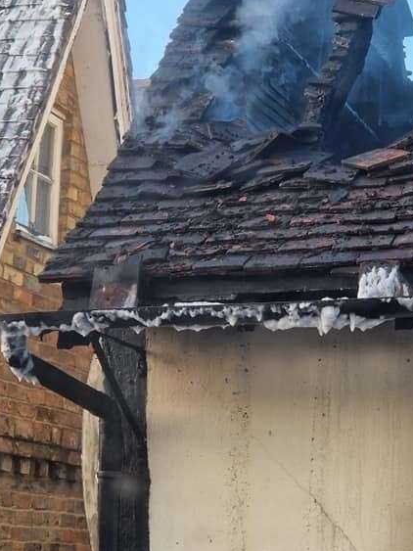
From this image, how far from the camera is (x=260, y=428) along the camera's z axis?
6457 mm

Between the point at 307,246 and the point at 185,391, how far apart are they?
1.09 meters

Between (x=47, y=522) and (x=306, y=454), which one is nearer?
(x=306, y=454)

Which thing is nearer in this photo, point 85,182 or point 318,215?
point 318,215

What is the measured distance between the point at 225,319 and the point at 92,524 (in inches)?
143

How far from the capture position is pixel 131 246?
21.4 ft

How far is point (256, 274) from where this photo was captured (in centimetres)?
614

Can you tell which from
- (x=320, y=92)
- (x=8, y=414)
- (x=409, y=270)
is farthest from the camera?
(x=8, y=414)

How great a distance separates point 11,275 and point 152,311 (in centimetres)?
363

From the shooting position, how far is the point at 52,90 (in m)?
8.80

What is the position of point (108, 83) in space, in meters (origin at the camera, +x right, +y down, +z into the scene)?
(-0.86, -1.68, 10.84)

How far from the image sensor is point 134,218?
6.78 meters

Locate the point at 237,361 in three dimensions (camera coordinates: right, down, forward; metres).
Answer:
(0.16, 0.45, 6.56)

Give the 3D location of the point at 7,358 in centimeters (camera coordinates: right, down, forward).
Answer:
(-99, 41, 627)

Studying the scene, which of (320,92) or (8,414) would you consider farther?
(8,414)

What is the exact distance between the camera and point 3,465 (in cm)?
893

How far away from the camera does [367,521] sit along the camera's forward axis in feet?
20.3

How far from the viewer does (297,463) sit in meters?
6.37

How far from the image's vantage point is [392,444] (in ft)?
20.4

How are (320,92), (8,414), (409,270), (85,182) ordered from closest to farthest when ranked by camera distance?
(409,270) < (320,92) < (8,414) < (85,182)

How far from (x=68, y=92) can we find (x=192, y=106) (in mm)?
3696

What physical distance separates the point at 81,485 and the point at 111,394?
3465 mm

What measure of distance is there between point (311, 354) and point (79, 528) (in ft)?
13.6
